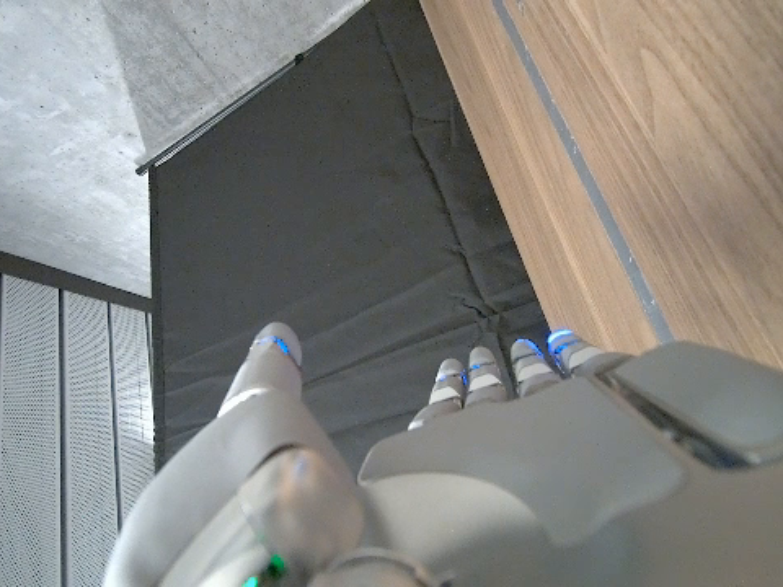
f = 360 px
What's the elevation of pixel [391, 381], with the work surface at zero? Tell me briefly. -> Relative to the work surface, the height of pixel [391, 381] is 10.1 inches.
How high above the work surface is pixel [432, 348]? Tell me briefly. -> Pixel [432, 348] is 6.6 inches above the work surface.
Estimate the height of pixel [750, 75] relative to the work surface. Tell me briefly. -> Pixel [750, 75] is 0.0 inches above the work surface.
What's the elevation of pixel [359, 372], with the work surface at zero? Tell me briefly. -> Relative to the work surface, the height of pixel [359, 372] is 12.4 inches.
